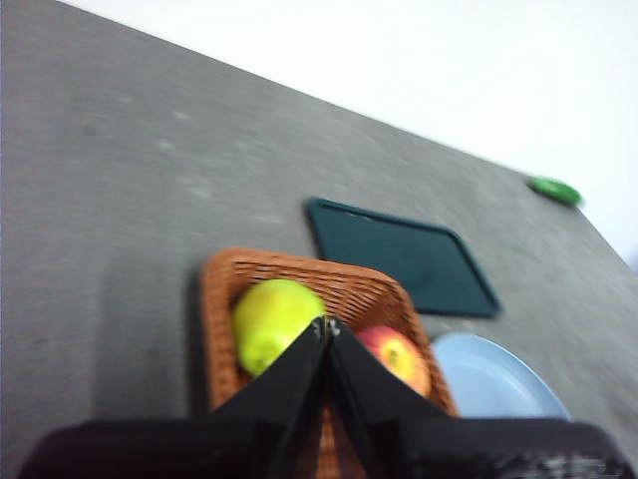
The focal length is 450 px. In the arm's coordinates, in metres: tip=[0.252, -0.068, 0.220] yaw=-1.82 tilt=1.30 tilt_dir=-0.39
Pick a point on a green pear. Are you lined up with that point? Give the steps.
Green pear: at (271, 317)
Where the gripper would land if lowered straight down: below the picture
Error right in the picture ≈ 0.026 m
Error up in the picture ≈ 0.125 m
Picture right, in the arm's axes = (cos(yaw), sin(yaw)) = (cos(-1.82), sin(-1.82)) = (-0.247, -0.969)
Picture up, in the arm's axes = (-sin(yaw), cos(yaw)) = (0.969, -0.247)
Move = error right × picture right + error up × picture up = 0.026 × (-0.247, -0.969) + 0.125 × (0.969, -0.247) = (0.115, -0.056) m
Goal = tip + move = (0.252, -0.068) + (0.115, -0.056) = (0.367, -0.124) m
Distance to move = √(0.115² + (-0.056)²) = 0.128 m
Lined up (within 0.02 m)? 0.128 ≥ 0.02, so no
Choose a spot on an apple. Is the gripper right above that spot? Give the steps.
Apple: at (398, 357)
Where the gripper would land if lowered straight down: below the picture
Error right in the picture ≈ 0.126 m
Error up in the picture ≈ 0.124 m
Picture right, in the arm's axes = (cos(yaw), sin(yaw)) = (cos(-1.82), sin(-1.82)) = (-0.247, -0.969)
Picture up, in the arm's axes = (-sin(yaw), cos(yaw)) = (0.969, -0.247)
Move = error right × picture right + error up × picture up = 0.126 × (-0.247, -0.969) + 0.124 × (0.969, -0.247) = (0.089, -0.153) m
Goal = tip + move = (0.252, -0.068) + (0.089, -0.153) = (0.341, -0.221) m
Distance to move = √(0.089² + (-0.153)²) = 0.177 m
Lined up (within 0.02 m)? 0.177 ≥ 0.02, so no
